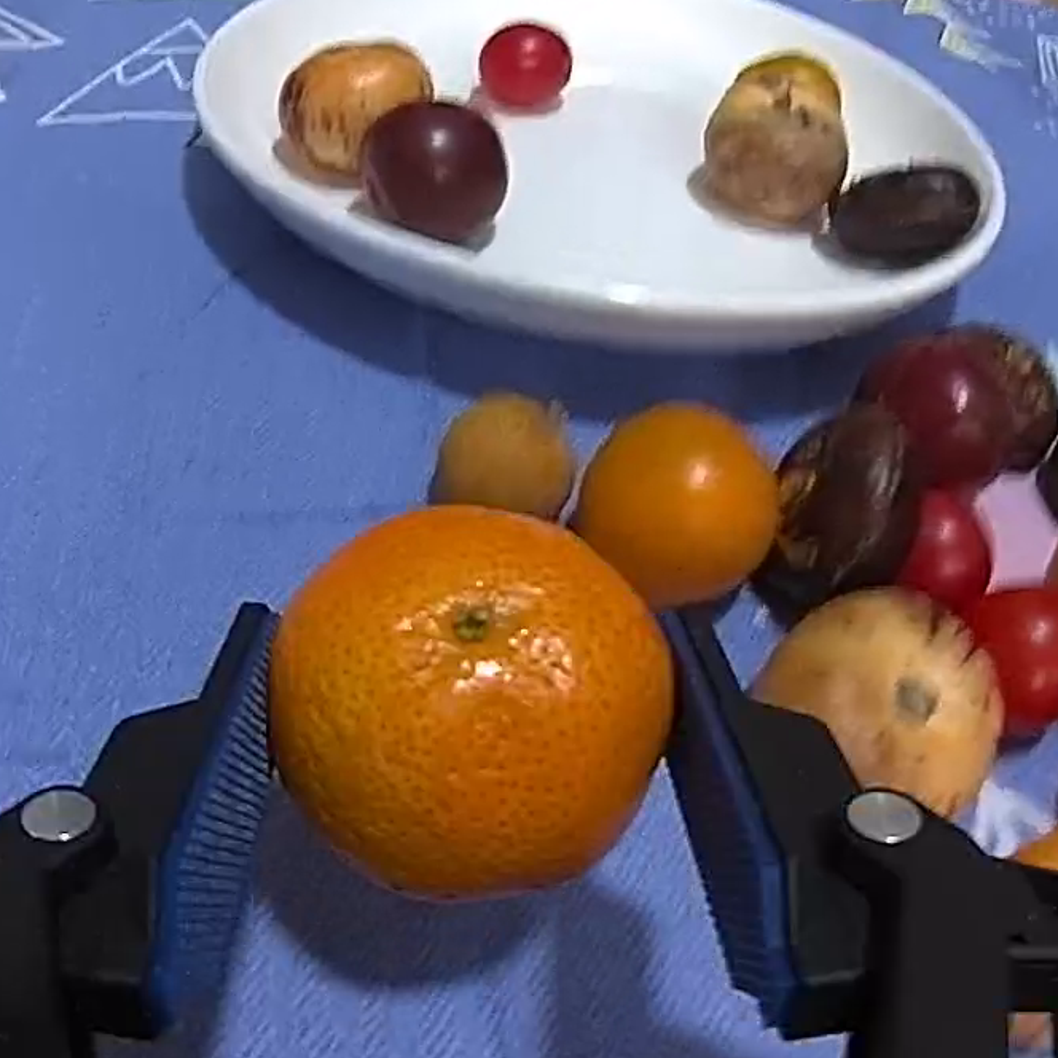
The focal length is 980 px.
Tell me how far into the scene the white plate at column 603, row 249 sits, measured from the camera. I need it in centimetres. Approximately 26.9 centimetres.
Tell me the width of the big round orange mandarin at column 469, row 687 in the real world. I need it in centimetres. Roughly 4.4 centimetres.
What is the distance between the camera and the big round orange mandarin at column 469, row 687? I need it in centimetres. Roughly 9.4 centimetres from the viewpoint.
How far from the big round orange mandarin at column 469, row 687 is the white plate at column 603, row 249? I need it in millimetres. Roughly 192 millimetres.
